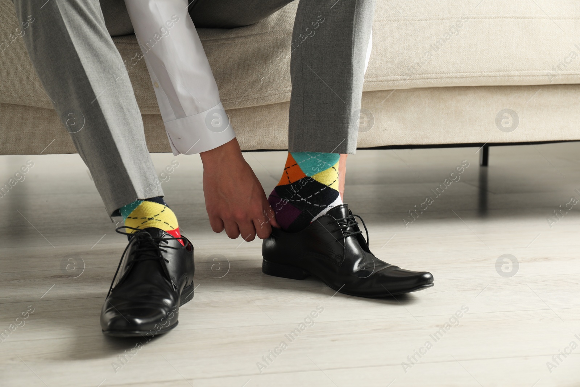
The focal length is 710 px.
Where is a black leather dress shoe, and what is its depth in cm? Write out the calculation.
Location: (338, 259)
Opposite edges: (265, 239), (432, 284)
Size in the image = √((432 − 265)² + (284 − 239)²) = 173 px
Actual size ≈ 27.2 cm
Depth = focal length × actual size ÷ size in the image = 710 × 27.2 ÷ 173 = 111.6 cm
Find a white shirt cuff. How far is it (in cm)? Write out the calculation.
Location: (200, 131)
Opposite edges: (169, 140), (230, 123)
Size in the image = √((230 − 169)² + (140 − 123)²) = 63 px
Actual size ≈ 10.3 cm
Depth = focal length × actual size ÷ size in the image = 710 × 10.3 ÷ 63 = 116.1 cm
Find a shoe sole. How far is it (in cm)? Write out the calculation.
Location: (304, 274)
Opposite edges: (261, 268), (431, 287)
Size in the image = √((431 − 261)² + (287 − 268)²) = 171 px
Actual size ≈ 28.1 cm
Depth = focal length × actual size ÷ size in the image = 710 × 28.1 ÷ 171 = 116.7 cm
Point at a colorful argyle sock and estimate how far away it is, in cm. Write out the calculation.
Location: (306, 189)
Opposite edges: (282, 227), (328, 153)
Size in the image = √((328 − 282)² + (227 − 153)²) = 87 px
Actual size ≈ 14.2 cm
Depth = focal length × actual size ÷ size in the image = 710 × 14.2 ÷ 87 = 115.9 cm
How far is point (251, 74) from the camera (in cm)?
135.7
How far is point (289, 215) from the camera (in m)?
1.163
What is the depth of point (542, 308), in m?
1.018
